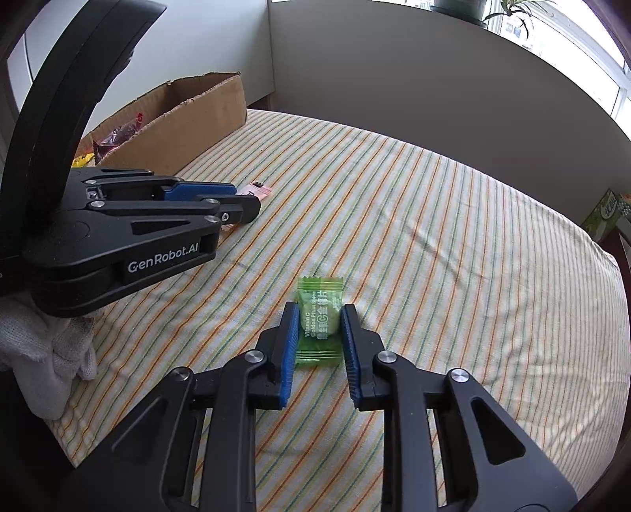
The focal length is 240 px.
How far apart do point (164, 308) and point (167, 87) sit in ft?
1.056

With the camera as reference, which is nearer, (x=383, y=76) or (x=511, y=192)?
(x=511, y=192)

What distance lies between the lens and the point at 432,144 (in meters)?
0.559

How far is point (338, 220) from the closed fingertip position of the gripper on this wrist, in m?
0.066

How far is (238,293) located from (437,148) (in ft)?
2.103

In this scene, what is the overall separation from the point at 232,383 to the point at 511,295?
170 mm

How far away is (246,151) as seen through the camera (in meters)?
0.211

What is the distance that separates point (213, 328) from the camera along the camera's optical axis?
0.119 meters

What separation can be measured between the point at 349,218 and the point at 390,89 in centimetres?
53.6

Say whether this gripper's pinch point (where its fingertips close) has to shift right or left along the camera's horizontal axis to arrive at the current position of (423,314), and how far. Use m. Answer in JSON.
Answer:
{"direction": "right", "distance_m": 0.059}

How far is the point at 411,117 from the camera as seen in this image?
0.533 m

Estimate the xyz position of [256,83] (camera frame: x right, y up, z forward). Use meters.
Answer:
(-0.169, 0.472, 0.565)

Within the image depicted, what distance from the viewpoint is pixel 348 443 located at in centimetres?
8.5

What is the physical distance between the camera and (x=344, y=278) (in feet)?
0.450

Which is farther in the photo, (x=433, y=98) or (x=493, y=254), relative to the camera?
(x=433, y=98)

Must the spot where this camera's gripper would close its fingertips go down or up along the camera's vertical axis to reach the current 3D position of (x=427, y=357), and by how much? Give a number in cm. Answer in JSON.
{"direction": "down", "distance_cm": 2.1}

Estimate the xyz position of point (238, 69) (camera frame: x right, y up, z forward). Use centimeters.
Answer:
(-20.0, 46.5, 47.9)

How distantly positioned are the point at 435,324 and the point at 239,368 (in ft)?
0.340

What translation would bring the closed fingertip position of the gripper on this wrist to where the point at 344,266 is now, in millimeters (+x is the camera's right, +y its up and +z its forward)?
(16, 26, 13)

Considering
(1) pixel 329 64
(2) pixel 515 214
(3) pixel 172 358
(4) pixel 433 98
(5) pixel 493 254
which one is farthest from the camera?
(1) pixel 329 64

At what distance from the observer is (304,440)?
0.086 m

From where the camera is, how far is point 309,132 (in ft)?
0.742

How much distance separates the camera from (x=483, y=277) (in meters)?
0.133

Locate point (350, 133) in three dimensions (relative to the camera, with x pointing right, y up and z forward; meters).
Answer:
(0.034, 0.116, 0.224)

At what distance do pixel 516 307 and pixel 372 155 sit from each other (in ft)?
0.562

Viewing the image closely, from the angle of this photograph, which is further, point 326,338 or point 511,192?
point 511,192

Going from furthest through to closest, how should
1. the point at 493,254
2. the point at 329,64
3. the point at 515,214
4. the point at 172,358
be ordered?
the point at 329,64 → the point at 515,214 → the point at 493,254 → the point at 172,358
